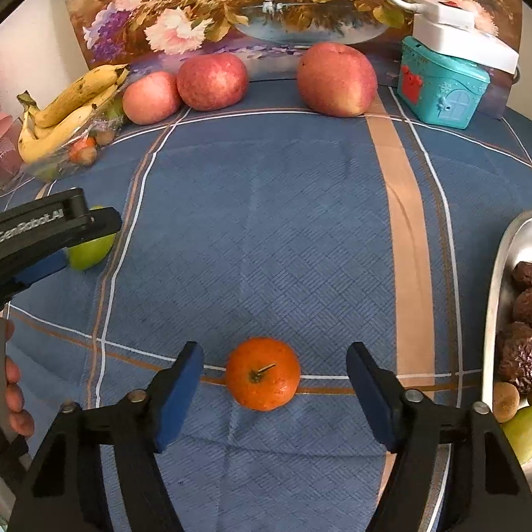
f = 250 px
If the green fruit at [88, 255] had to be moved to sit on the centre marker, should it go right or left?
right
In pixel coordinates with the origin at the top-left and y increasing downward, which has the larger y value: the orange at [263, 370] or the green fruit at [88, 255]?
the orange
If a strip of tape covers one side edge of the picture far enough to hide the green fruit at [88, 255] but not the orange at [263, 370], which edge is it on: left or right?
left
